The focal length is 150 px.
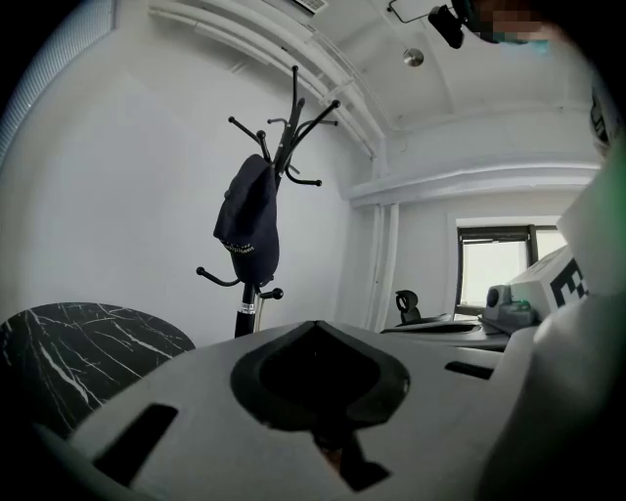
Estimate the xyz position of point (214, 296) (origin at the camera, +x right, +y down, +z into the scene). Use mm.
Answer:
(-599, 291, 775)

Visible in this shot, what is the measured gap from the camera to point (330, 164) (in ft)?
4.82

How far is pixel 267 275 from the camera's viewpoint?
12.78 inches

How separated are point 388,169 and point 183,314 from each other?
7.205 ft

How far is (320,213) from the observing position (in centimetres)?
137.5

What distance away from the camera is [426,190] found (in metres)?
1.12

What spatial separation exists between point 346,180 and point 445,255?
4.458 feet

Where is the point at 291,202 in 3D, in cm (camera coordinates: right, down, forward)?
(-17.6, -38.3, 116.0)

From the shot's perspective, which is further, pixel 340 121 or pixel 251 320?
pixel 340 121

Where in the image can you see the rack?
(256, 295)

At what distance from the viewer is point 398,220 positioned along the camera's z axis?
1476mm

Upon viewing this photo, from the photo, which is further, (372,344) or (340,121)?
(340,121)

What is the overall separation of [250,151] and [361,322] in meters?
1.87

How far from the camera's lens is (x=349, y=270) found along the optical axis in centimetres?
163.1

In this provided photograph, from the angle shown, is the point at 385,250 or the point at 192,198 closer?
the point at 192,198

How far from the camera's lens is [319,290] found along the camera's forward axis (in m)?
1.38

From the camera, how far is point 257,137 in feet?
0.87

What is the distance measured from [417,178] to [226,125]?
159.5cm
